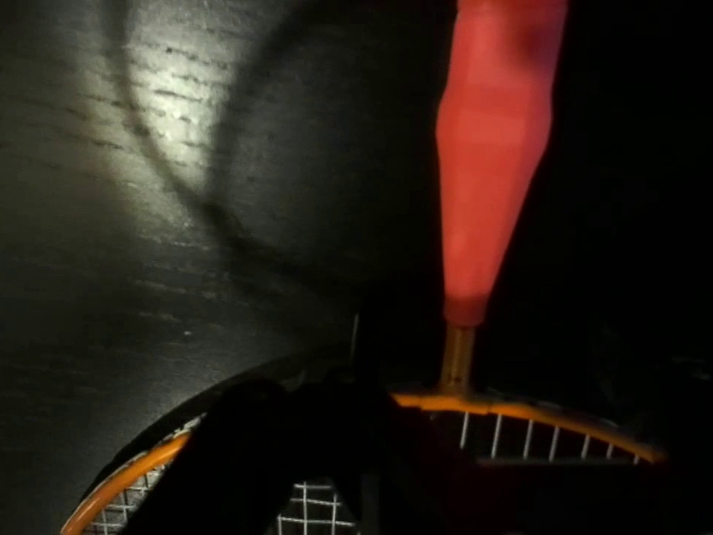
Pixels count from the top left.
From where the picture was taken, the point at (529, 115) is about 129 mm away.
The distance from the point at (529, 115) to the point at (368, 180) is 47 mm.
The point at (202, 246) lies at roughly 166 mm from the camera.
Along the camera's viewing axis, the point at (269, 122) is 151 mm out.
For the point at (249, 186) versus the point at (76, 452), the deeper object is the point at (76, 452).
